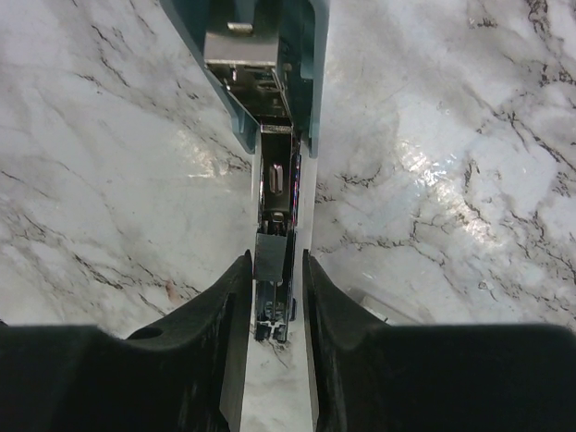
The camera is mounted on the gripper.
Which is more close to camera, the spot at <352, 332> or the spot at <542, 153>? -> The spot at <352, 332>.
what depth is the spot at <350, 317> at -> 8 cm.
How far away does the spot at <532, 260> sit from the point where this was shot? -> 17 cm.
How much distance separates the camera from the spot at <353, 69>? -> 16 cm.
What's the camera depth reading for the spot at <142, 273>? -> 19 cm.
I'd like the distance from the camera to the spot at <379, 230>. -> 18 cm.
